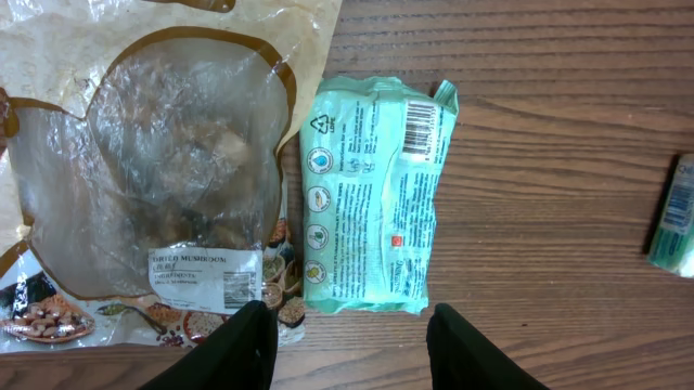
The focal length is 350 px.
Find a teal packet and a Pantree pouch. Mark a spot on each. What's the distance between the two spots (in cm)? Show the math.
Teal packet: pixel (376, 129), depth ≈ 16.9 cm
Pantree pouch: pixel (157, 92), depth ≈ 14.0 cm
Difference in the image plane ≈ 9.0 cm
Depth difference = 16.9 − 14.0 = 2.9 cm
Straight-line distance = √(difference in the image plane² + depth difference²) = √(9.0² + 2.9²) = 9.5 cm
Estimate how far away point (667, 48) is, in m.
0.20
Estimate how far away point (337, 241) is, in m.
0.18
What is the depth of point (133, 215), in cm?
14.8
